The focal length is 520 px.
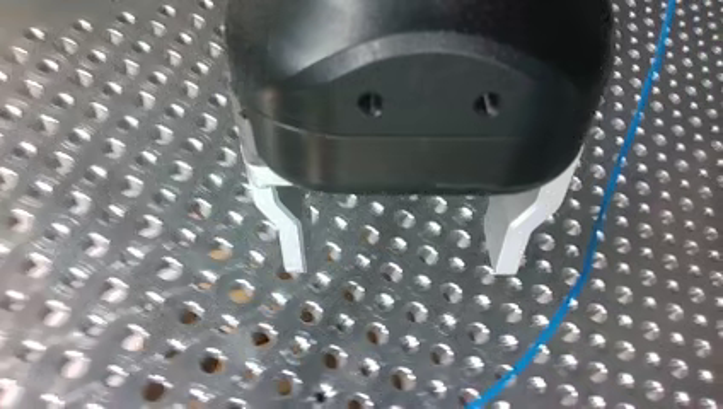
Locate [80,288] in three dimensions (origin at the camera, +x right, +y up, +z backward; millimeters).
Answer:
(-103, -25, -187)

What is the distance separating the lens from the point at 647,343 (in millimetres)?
239

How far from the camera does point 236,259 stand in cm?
20.6

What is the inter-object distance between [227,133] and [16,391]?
4.93 inches

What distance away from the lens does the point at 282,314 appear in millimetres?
201

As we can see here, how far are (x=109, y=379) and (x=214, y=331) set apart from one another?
3.7 centimetres

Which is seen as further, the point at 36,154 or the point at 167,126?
the point at 167,126

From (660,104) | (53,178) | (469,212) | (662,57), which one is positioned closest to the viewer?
(53,178)

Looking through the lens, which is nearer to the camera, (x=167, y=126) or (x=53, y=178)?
(x=53, y=178)

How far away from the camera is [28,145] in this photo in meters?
0.21

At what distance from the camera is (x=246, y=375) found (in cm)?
18.8

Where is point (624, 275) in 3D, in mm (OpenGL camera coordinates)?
(125, -27, -253)

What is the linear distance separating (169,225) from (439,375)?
0.12 metres

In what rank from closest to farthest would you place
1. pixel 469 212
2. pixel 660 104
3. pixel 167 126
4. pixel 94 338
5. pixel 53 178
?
pixel 94 338, pixel 53 178, pixel 167 126, pixel 469 212, pixel 660 104

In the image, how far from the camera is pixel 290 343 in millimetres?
197

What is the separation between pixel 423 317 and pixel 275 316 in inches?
2.41

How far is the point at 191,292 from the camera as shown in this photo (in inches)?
7.74

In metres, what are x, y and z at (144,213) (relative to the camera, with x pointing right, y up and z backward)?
(-0.088, 0.003, -0.205)

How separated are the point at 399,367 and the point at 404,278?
38mm

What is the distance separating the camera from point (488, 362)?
215 millimetres

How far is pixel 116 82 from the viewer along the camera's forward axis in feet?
0.75

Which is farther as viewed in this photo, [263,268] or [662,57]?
[662,57]

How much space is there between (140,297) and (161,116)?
3.24 inches
